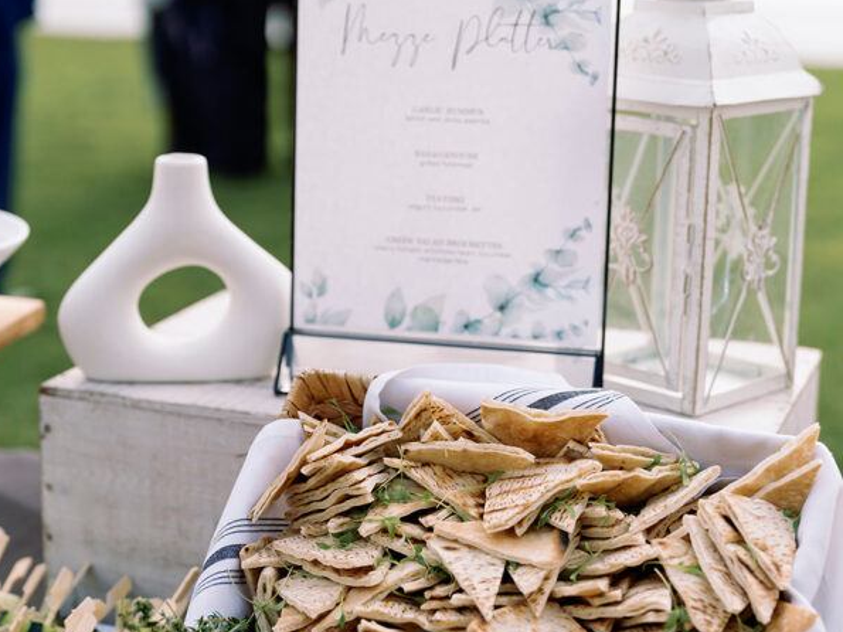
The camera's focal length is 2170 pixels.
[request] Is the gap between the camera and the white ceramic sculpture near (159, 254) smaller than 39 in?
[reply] No.
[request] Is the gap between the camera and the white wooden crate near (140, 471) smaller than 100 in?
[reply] Yes.
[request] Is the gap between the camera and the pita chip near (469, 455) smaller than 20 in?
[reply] No.
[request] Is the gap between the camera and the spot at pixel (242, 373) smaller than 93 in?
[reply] Yes.
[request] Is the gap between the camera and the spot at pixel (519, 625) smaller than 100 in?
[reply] Yes.
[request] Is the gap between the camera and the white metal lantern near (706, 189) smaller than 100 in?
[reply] Yes.
